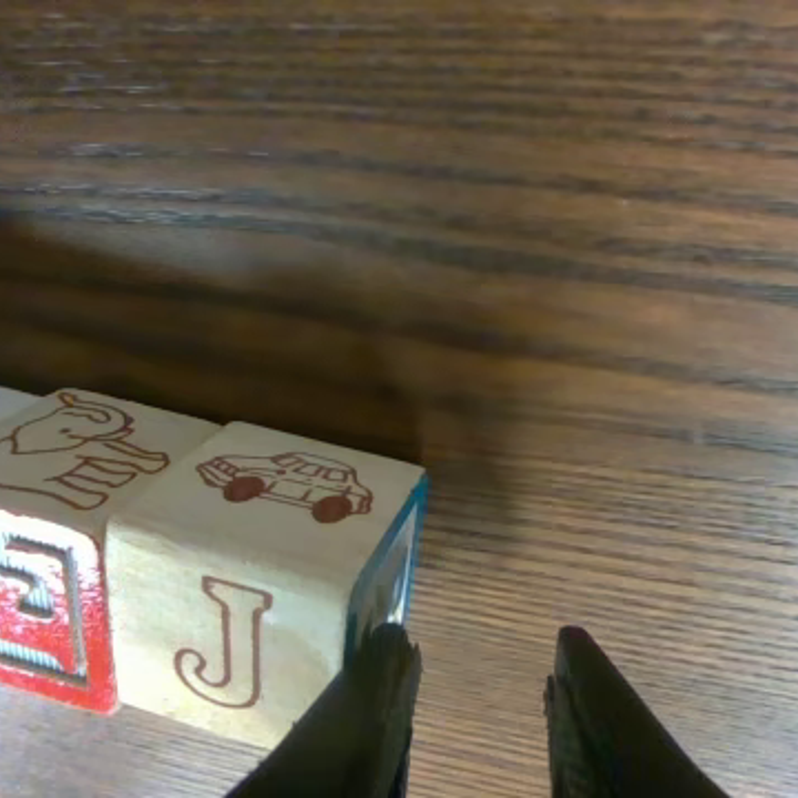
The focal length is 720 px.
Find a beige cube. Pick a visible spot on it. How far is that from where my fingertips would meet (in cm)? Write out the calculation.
Where the fingertips would meet: at (473, 661), depth ≈ 9.5 cm
Beige cube: at (262, 546), depth ≈ 8.2 cm
Ahead = object depth - fingertip depth = 8.2 - 9.5 = -1.3 cm
Right of the fingertips ≈ -2.4 cm
Down from the fingertips ≈ -1.8 cm
Straight-line distance = √(ahead² + right² + down²) = √((-1.3)² + (-2.4)² + (-1.8)²) = 3.3 cm
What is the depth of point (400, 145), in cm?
9.1
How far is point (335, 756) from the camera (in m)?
0.06
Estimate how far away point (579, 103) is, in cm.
8.4
